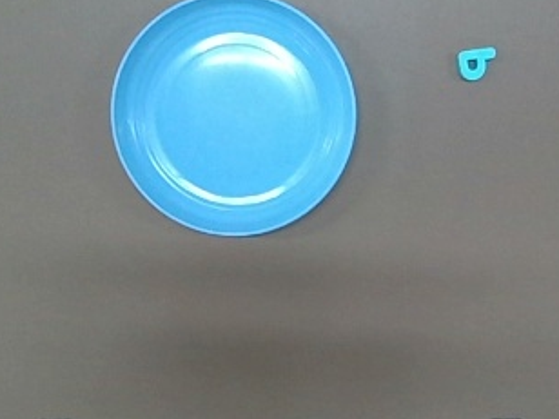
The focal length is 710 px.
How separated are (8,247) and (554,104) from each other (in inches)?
19.04

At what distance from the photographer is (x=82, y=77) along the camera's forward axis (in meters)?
0.593

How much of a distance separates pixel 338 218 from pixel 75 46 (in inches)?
10.37

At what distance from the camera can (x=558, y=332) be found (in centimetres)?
61.5

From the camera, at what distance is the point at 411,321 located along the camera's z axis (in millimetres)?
619

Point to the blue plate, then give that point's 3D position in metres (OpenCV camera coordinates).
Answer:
(235,115), at (-0.036, -0.079, 0.586)

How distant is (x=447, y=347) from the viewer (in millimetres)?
621

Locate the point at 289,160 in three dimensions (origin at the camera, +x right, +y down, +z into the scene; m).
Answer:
(0.009, -0.042, 0.589)

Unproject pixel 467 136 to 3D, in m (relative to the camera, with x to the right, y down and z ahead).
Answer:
(0.161, -0.062, 0.589)

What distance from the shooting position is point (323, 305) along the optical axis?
0.619 m

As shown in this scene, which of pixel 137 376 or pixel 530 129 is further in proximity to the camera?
pixel 137 376

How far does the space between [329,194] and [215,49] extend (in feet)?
0.507

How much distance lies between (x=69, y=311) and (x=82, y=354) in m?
0.041

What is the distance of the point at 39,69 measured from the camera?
0.594 meters

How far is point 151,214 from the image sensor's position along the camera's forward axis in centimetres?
61.1

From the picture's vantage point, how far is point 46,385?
2.105 ft

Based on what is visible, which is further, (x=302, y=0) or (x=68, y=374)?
(x=68, y=374)
